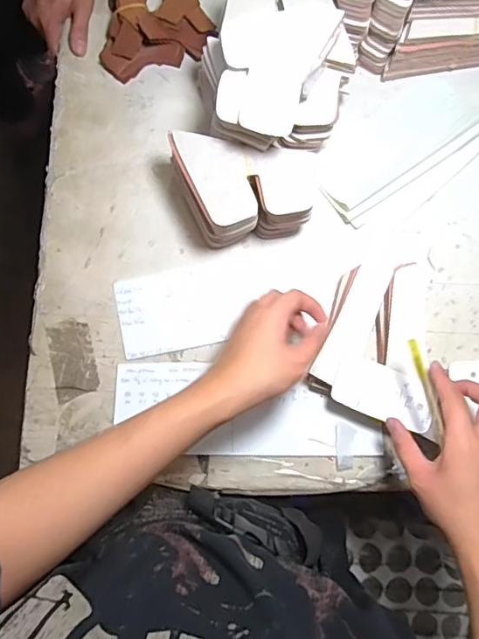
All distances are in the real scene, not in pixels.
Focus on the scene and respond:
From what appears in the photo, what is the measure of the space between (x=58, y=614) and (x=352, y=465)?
14.16 inches

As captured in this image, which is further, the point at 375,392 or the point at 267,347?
the point at 375,392

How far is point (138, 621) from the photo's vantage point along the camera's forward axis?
314 millimetres

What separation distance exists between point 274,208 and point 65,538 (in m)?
0.338

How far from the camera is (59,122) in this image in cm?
61.7

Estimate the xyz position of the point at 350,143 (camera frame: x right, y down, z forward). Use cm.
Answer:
(13.6, -21.5, 61.1)

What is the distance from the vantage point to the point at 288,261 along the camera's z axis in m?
0.600

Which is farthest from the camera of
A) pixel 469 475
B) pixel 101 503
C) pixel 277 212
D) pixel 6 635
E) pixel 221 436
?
pixel 221 436

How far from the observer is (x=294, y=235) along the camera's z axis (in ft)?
1.983

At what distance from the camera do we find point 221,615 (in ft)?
1.080

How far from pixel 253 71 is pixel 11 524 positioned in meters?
0.431

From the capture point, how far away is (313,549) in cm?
45.4

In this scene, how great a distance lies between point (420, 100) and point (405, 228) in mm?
169

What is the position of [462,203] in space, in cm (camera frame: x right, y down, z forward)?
(26.6, -14.0, 60.3)

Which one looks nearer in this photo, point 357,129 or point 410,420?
point 410,420

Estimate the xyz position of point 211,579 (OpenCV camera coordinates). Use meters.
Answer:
(-0.019, 0.173, 0.361)

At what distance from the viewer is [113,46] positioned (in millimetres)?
611

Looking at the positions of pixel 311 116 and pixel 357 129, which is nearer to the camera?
pixel 311 116

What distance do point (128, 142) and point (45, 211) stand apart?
0.131 metres

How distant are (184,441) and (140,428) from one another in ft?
0.120

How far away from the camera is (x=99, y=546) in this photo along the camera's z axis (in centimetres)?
39.5

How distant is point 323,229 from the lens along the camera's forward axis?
1.980 feet

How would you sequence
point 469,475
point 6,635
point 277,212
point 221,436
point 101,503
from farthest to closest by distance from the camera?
point 221,436, point 277,212, point 469,475, point 101,503, point 6,635
